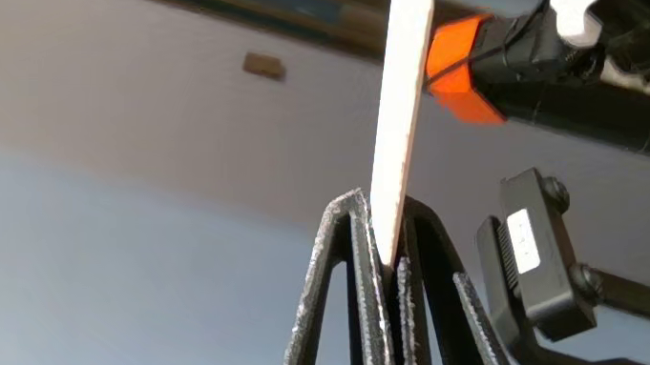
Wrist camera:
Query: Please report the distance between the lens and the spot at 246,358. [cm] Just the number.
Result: 115.2
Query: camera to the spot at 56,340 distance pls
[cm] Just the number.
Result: 110.5
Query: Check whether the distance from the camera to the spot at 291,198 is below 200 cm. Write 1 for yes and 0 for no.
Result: 1
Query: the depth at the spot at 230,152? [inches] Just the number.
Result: 43.0
